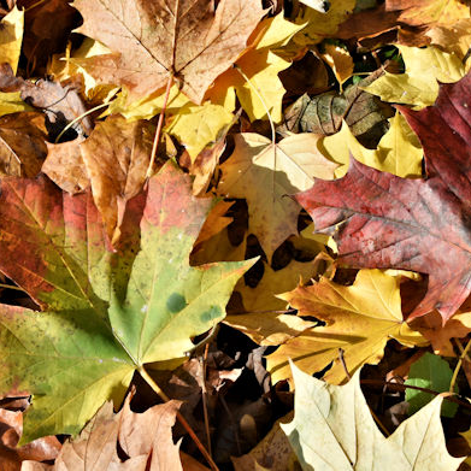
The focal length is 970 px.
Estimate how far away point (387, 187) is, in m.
0.461
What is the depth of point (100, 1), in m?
0.521
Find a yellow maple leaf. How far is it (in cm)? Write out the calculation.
Pixel: (345, 325)
Endpoints: (268, 364), (400, 299)
Apparent size = √((400 − 268)² + (364 − 299)²) = 147 px
Real size ≈ 7.3 cm
Depth = focal length × real size ÷ apparent size = 970 × 7.3 ÷ 147 = 48.2 cm
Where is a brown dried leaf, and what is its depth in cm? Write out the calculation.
Pixel: (117, 164)
Endpoints: (109, 234), (124, 118)
Apparent size = √((124 − 109)² + (234 − 118)²) = 117 px
Real size ≈ 6.3 cm
Depth = focal length × real size ÷ apparent size = 970 × 6.3 ÷ 117 = 52.2 cm
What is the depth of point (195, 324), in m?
0.465
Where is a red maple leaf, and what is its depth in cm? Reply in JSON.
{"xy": [465, 198], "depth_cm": 45.4}
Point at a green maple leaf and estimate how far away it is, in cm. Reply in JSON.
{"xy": [84, 299], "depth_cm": 47.5}
